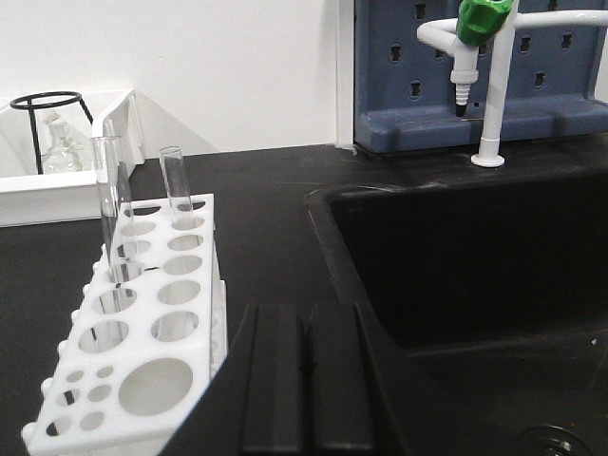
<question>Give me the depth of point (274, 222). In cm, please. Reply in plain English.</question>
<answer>Maybe 54.8 cm.</answer>
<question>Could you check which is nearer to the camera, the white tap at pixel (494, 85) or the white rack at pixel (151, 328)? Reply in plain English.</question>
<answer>It's the white rack.</answer>
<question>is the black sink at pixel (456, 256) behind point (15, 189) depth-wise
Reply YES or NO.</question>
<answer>YES</answer>
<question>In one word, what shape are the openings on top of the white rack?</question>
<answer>round</answer>
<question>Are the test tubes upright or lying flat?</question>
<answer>upright</answer>
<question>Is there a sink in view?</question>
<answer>yes</answer>
